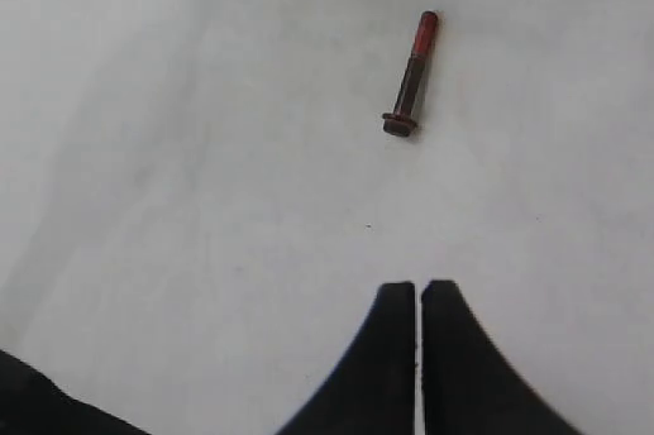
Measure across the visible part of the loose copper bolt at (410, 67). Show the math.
Real size ~ 7.0 cm
Endpoints: (396, 134), (422, 14)
Size in the image = sqrt((422 - 396)**2 + (134 - 14)**2) = 123 px
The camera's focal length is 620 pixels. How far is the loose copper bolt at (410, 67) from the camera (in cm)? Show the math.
Distance = focal length * real size / size in the image = 620 * 7.0 / 123 = 35.3 cm
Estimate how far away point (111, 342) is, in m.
0.434
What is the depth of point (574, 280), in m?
0.296
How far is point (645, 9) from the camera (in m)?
0.303
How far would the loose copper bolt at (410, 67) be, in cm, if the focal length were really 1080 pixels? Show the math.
Distance = focal length * real size / size in the image = 1080 * 7.0 / 123 = 61.5 cm
